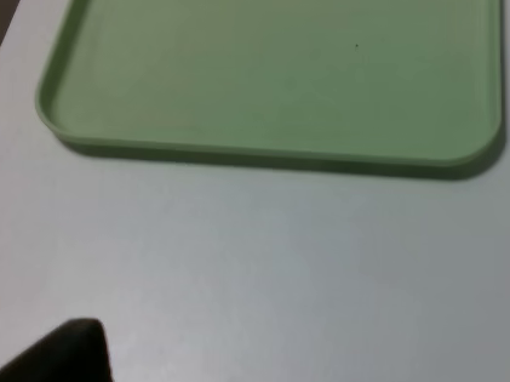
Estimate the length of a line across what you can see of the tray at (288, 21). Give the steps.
Real size ≈ 24.0 cm
Opposite edges: (58, 33), (502, 33)
Size in the image = 502 − 58 = 444 px
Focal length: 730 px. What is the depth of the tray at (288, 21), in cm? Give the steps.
Distance from the camera = focal length × real size / size in the image = 730 × 24.0 / 444 = 39.5 cm
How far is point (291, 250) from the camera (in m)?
0.34
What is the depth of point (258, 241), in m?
0.35
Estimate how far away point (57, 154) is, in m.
0.37
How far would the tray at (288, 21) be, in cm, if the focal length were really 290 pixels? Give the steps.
Distance from the camera = focal length × real size / size in the image = 290 × 24.0 / 444 = 15.7 cm
